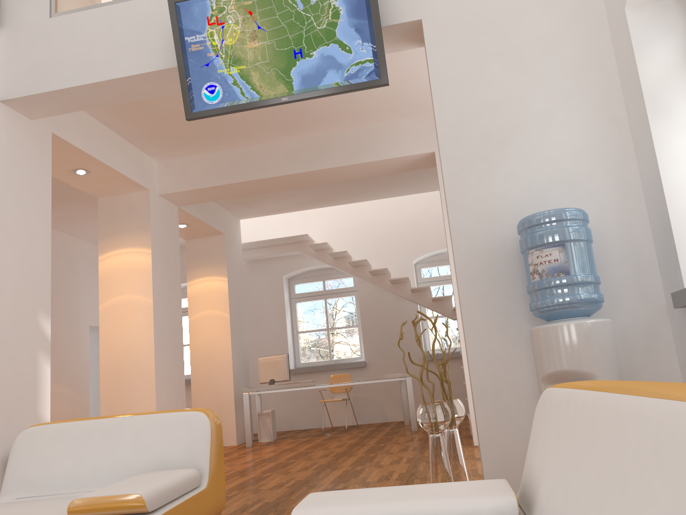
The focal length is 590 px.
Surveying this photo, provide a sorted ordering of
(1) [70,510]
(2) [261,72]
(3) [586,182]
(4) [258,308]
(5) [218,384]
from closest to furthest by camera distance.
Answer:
1. (1) [70,510]
2. (3) [586,182]
3. (2) [261,72]
4. (5) [218,384]
5. (4) [258,308]

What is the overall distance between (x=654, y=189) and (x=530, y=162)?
0.70 meters

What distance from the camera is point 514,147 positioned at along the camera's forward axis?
3641mm

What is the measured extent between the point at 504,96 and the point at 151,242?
13.9 ft

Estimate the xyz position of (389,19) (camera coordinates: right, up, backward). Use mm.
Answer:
(310, 1586, -3956)

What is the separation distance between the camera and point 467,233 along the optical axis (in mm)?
3598

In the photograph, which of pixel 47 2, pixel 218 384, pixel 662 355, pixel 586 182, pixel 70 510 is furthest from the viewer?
pixel 218 384

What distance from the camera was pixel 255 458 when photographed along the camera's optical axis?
6.39m

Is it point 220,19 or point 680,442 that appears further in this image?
point 220,19

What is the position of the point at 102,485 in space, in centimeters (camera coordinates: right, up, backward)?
(-100, -95, -247)

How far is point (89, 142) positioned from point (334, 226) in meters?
5.43

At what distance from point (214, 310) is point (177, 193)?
231 centimetres

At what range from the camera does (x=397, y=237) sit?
1023 centimetres

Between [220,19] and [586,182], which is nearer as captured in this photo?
[586,182]

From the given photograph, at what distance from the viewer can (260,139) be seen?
21.4 ft

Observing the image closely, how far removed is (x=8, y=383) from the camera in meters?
4.15

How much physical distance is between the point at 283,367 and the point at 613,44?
5930mm

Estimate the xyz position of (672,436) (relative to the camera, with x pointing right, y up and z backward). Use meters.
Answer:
(0.38, -0.21, -0.69)

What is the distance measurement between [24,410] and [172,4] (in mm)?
3035

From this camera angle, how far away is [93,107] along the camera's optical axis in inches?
183

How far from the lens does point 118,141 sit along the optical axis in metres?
6.08

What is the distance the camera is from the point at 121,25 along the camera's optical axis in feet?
14.3

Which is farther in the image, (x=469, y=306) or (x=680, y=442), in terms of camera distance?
(x=469, y=306)
